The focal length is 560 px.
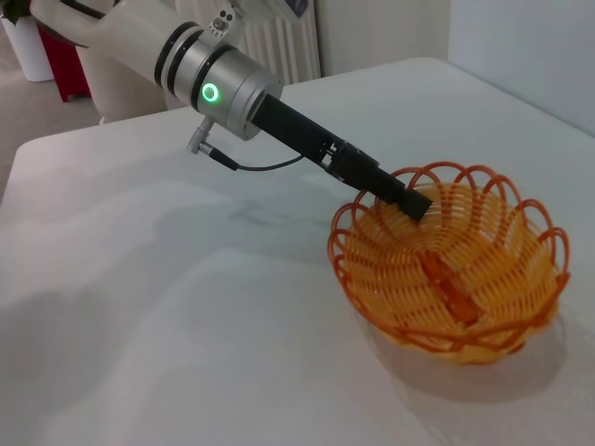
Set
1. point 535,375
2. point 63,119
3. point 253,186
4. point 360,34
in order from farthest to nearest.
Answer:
point 63,119 → point 360,34 → point 253,186 → point 535,375

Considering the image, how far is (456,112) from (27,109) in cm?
241.3

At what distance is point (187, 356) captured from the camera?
0.39m

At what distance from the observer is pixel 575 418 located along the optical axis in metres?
0.32

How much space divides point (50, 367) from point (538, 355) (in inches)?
12.90

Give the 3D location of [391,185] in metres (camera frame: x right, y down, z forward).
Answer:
(0.065, -0.028, 0.410)

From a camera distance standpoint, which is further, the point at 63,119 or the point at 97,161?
the point at 63,119

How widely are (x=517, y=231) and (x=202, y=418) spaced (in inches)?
9.81

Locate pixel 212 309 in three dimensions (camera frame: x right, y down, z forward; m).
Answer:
(-0.069, 0.065, 0.428)

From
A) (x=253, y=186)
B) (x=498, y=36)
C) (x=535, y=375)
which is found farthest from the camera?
(x=498, y=36)

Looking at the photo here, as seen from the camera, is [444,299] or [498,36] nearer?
[444,299]

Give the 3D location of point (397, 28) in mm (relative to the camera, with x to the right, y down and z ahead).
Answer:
(208, -433, 1252)

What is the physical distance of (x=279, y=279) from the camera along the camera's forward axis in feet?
1.48

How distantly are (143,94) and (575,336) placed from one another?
1.64 metres

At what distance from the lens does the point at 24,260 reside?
0.52m

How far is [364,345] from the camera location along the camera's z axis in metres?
0.38

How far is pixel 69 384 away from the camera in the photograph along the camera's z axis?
0.38 metres

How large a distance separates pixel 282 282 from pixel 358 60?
118.5cm

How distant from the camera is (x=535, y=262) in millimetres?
383

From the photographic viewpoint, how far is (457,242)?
42.6cm

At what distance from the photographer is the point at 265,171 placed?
615 mm

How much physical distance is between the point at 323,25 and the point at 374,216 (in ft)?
4.61

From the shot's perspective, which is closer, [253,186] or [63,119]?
[253,186]
